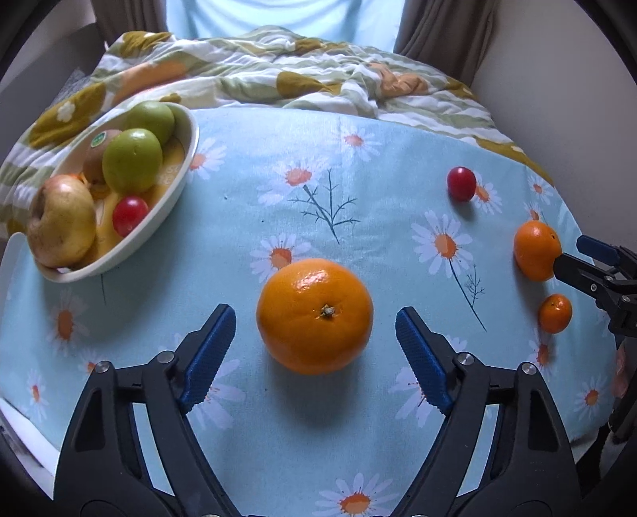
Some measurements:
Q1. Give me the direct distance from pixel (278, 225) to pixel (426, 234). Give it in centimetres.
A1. 11.5 cm.

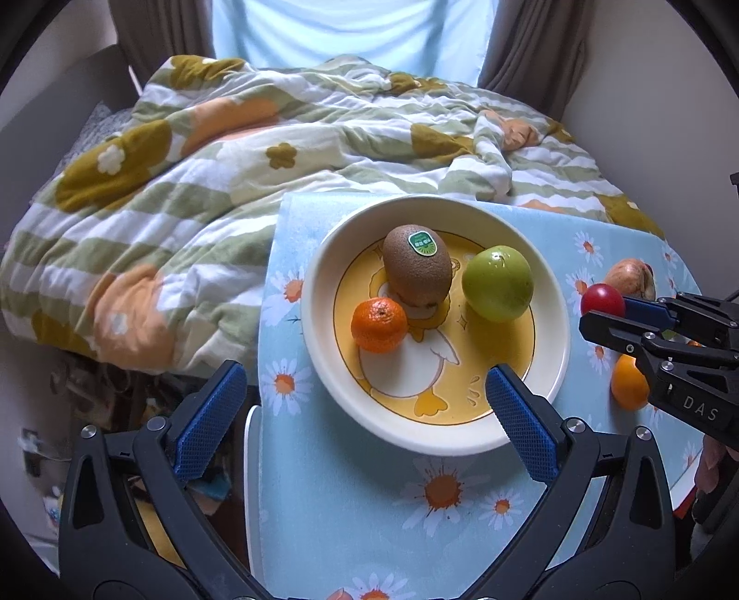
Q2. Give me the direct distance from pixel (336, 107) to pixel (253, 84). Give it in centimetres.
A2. 23.7 cm.

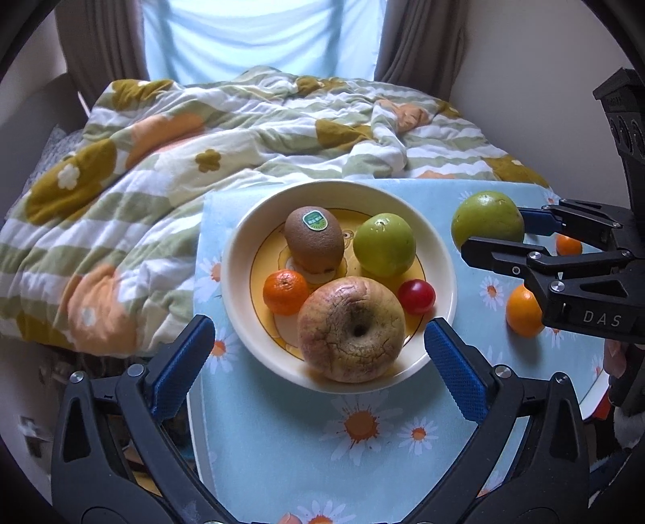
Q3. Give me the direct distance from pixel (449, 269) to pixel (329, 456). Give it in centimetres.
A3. 18.8 cm.

